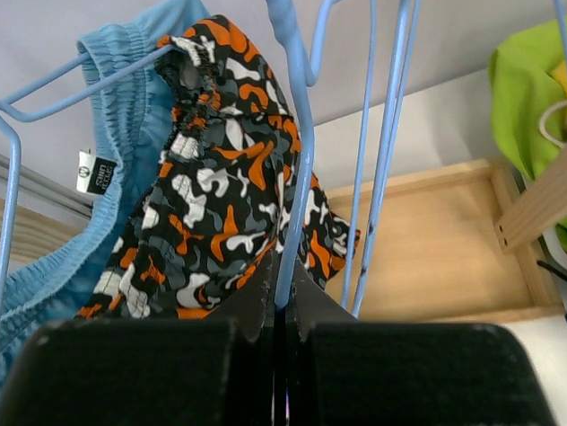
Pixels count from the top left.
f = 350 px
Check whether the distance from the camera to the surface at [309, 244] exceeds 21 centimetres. Yes.
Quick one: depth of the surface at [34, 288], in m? I'd estimate 0.274 metres.
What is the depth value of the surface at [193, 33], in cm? Roughly 26.4 centimetres.
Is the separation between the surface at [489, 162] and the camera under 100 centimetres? Yes.
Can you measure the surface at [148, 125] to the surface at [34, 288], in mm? Approximately 157 millimetres.
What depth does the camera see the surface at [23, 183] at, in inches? The camera is 25.3 inches from the surface at [23, 183].
